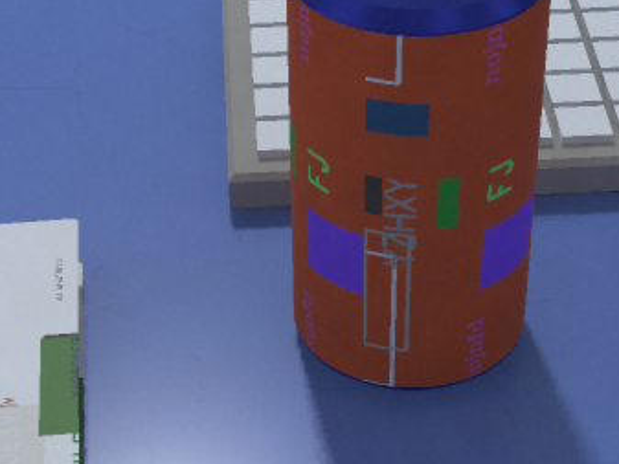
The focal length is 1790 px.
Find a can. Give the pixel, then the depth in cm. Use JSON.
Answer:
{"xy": [414, 134], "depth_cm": 43.9}

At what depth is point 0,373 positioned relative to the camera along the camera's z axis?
47.8 centimetres

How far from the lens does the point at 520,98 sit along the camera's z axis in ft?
1.464

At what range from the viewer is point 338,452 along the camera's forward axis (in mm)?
479

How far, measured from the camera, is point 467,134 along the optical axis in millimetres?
442

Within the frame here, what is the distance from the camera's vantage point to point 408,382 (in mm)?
490

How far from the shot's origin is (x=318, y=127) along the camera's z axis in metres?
0.452
